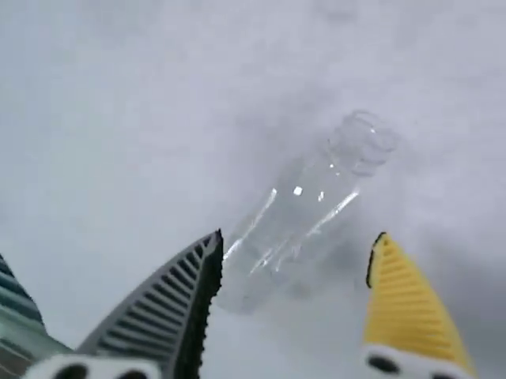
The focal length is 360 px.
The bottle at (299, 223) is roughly 2 inches across.
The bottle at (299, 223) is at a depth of 7 inches.
